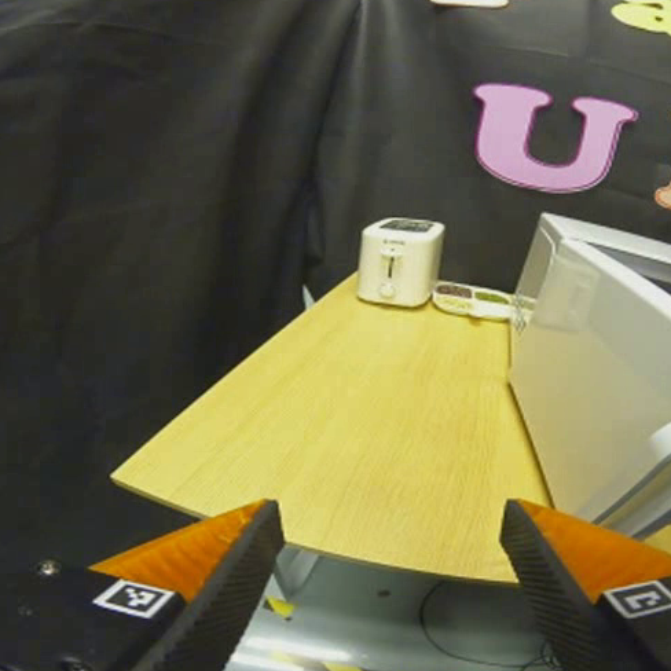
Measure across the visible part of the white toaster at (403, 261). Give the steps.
Actual size ~ 13.5 cm
Edge pixels: (361, 258), (439, 265)
Size in pixels = sqrt((439 - 361)**2 + (265 - 258)**2) = 78 px
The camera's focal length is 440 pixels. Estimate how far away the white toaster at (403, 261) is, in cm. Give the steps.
Distance from the camera = focal length * actual size / size in pixels = 440 * 13.5 / 78 = 76.2 cm
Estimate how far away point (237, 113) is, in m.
0.589
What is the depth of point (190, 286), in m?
0.676
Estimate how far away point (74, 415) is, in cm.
51.1
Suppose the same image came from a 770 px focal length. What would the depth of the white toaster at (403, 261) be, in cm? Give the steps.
Distance from the camera = focal length * actual size / size in pixels = 770 * 13.5 / 78 = 133.3 cm
